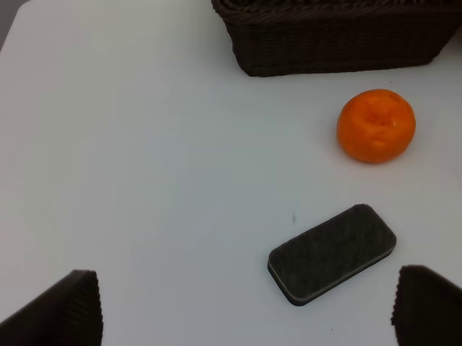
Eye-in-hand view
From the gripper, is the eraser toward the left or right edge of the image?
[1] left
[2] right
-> 2
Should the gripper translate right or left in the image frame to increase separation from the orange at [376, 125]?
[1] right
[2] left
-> 2
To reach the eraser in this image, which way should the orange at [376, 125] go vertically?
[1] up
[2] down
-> 2
